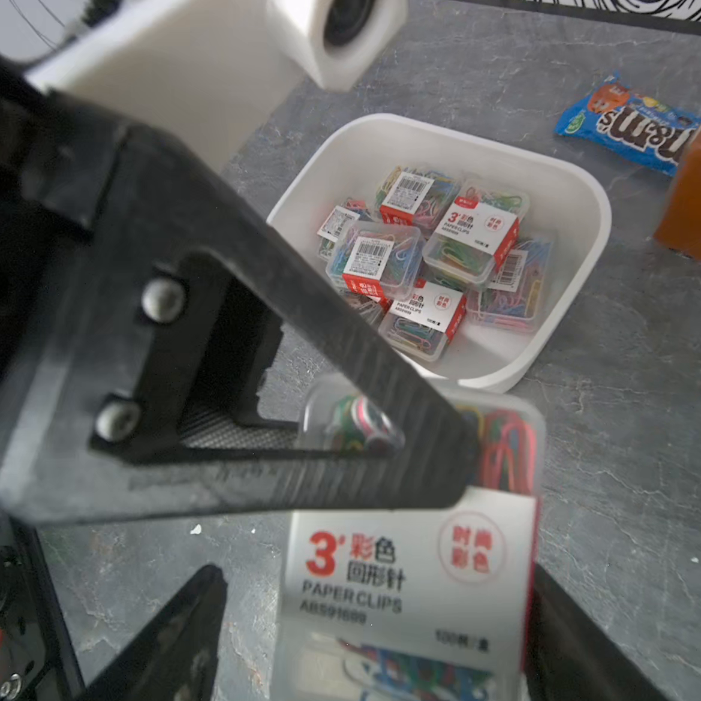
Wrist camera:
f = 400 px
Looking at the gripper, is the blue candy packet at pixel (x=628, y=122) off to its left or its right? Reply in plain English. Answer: Relative to the gripper, the blue candy packet at pixel (x=628, y=122) is on the right.
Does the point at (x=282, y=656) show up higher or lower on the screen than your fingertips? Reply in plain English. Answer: In the picture, the point at (x=282, y=656) appears lower than the fingertips.
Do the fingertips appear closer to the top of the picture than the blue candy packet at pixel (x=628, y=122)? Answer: Nope.
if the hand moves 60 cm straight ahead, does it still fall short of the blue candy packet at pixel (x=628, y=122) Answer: nope
